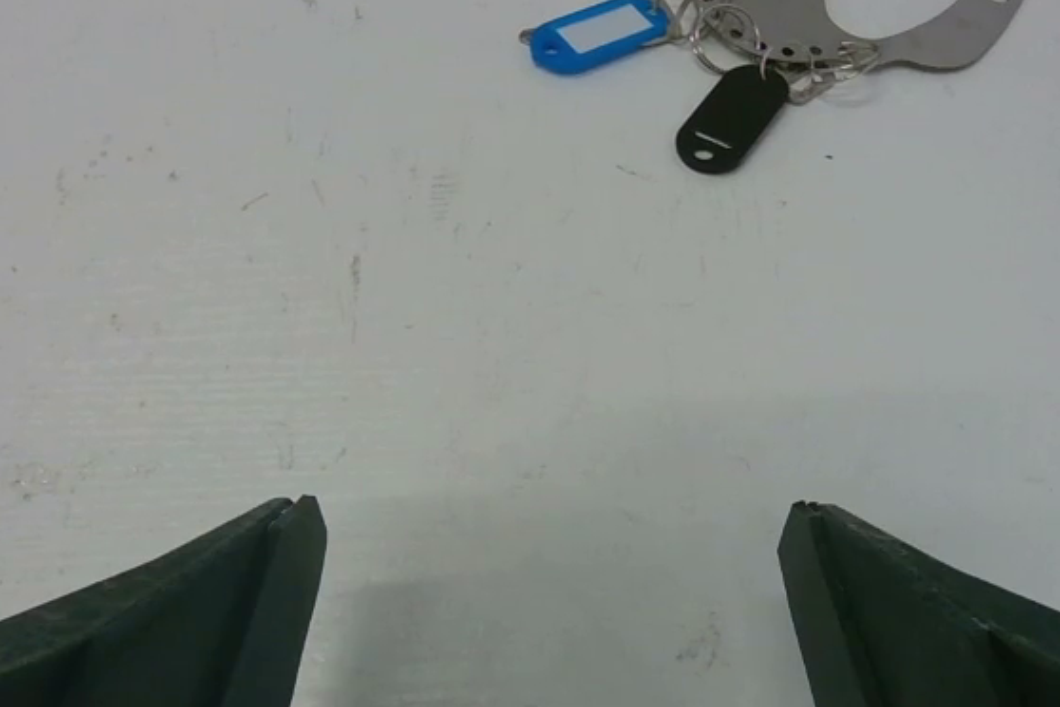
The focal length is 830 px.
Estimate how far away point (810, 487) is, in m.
0.203
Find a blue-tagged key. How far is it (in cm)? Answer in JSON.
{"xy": [624, 23], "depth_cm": 27.3}
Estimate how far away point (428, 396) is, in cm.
20.7
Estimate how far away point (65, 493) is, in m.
0.188
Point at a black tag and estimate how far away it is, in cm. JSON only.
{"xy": [745, 99], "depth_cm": 25.9}
